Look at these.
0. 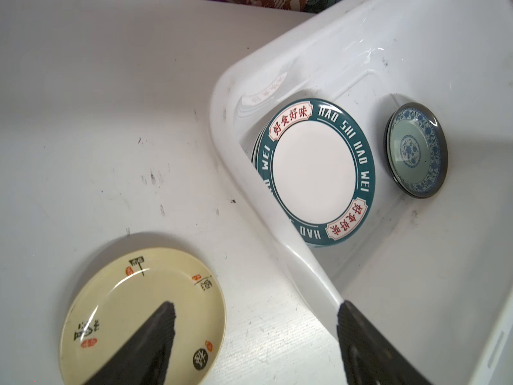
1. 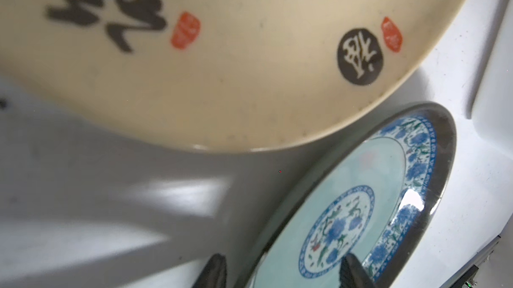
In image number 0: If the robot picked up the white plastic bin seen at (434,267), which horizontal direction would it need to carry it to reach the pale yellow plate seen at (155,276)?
Left.

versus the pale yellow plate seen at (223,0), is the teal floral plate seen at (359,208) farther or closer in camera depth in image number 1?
Farther.

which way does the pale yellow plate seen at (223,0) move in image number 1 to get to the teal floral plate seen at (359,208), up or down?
Down.

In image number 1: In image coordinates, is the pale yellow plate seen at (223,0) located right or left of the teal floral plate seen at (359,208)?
Left.

